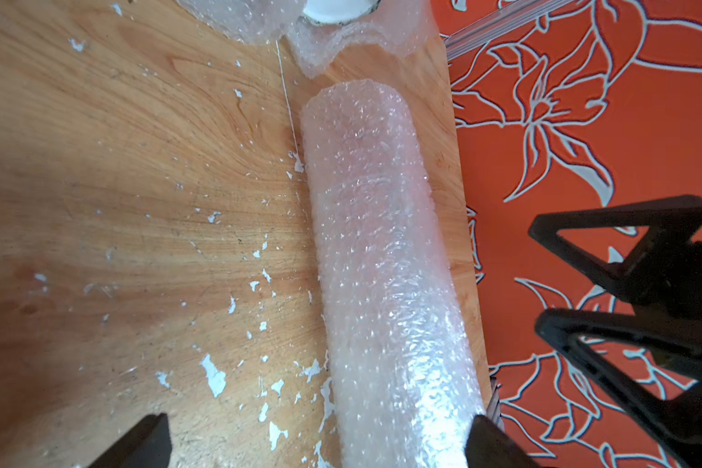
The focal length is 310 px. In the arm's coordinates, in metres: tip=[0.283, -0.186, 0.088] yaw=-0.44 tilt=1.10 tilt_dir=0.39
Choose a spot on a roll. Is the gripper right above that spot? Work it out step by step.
Roll: pixel (379, 274)
Spot straight below the gripper: (190, 402)
Error right in the image ~ 0.090 m
Error up in the image ~ 0.062 m
Image right, in the arm's axes = (cos(yaw), sin(yaw)) = (cos(-0.44), sin(-0.44)) = (0.905, -0.426)
Image up, in the arm's axes = (-sin(yaw), cos(yaw)) = (0.426, 0.905)
Move = error right * image right + error up * image up = 0.090 * (0.905, -0.426) + 0.062 * (0.426, 0.905) = (0.108, 0.018) m
New position = tip + move = (0.283, -0.186) + (0.108, 0.018) = (0.391, -0.168) m
Distance to move = sqrt(0.108**2 + 0.018**2) = 0.109 m
Lined up (within 0.02 m)? 0.109 >= 0.02, so no
